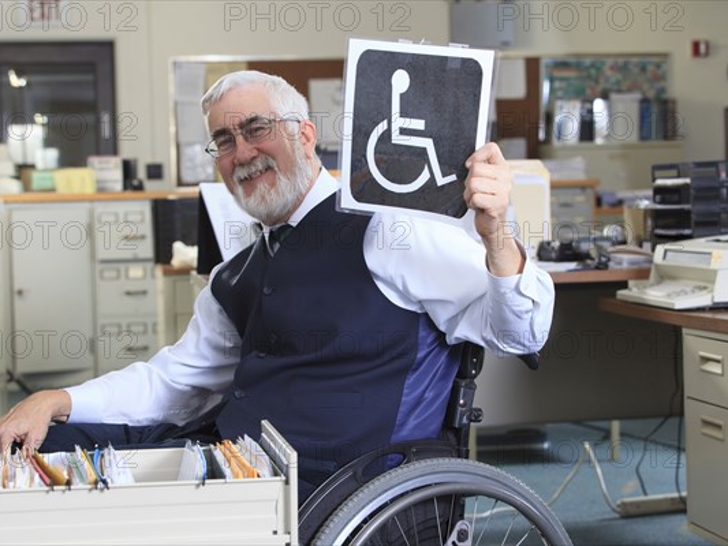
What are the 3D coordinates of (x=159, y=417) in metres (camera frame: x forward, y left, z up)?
(2.09, 0.39, -0.27)

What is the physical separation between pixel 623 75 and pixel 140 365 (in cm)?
708

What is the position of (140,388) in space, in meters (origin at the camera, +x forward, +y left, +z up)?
(2.06, 0.42, -0.21)

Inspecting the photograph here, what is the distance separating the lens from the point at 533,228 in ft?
11.1

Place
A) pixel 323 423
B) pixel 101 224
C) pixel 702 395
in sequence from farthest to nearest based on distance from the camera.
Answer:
pixel 101 224 → pixel 702 395 → pixel 323 423

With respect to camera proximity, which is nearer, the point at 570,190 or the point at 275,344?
the point at 275,344

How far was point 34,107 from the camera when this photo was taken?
7683 mm

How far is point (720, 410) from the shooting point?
263cm

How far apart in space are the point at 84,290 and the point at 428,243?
16.3 feet

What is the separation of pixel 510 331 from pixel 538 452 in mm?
2716

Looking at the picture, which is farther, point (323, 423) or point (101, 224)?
point (101, 224)

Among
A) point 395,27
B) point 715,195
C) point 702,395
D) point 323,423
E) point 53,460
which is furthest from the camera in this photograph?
point 395,27

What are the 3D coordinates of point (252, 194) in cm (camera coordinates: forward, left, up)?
(201, 20, 14)

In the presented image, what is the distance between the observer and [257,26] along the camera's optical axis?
7992 mm

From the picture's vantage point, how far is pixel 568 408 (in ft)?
11.3

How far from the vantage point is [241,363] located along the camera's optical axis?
1977 mm

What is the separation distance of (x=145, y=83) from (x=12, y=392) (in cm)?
250

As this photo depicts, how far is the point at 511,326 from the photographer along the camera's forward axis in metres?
1.66

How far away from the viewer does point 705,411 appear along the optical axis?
2700 mm

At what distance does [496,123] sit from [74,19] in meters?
3.12

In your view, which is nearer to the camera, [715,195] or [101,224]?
[715,195]

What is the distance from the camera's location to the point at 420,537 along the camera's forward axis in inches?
64.3

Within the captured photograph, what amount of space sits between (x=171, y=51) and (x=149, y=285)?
2.17m
